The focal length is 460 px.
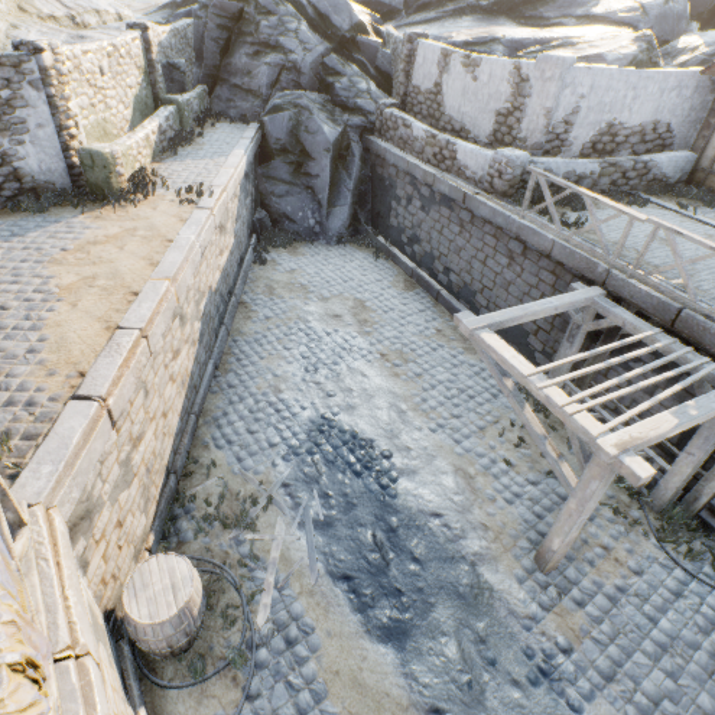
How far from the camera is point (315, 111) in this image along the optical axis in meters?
15.4

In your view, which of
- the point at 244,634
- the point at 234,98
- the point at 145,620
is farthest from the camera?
the point at 234,98

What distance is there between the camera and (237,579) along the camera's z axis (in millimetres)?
7398

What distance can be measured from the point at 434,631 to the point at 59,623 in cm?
528

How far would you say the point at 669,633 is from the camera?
298 inches

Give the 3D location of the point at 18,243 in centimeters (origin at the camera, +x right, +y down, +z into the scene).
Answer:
(-670, -227, 855)

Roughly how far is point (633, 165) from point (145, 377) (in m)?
13.1

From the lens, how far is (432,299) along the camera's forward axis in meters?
14.2

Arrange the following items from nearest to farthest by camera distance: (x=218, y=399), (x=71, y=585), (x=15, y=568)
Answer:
(x=15, y=568)
(x=71, y=585)
(x=218, y=399)

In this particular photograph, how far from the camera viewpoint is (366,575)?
305 inches

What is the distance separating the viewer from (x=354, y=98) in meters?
15.9

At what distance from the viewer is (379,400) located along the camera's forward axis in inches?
422

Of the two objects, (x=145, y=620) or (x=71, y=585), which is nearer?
(x=71, y=585)

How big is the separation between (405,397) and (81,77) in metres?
10.8

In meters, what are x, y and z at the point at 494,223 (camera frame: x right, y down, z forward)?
(3.53, -3.54, 11.95)

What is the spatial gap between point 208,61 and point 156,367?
50.8 ft

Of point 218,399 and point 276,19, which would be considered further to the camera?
point 276,19

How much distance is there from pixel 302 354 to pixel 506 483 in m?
5.49

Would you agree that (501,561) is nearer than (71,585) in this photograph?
No

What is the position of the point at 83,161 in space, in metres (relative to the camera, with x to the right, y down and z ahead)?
(-6.21, -4.47, 9.74)

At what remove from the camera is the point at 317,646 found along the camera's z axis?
22.8ft

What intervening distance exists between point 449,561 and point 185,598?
4208 mm

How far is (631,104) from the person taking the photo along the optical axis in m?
11.8
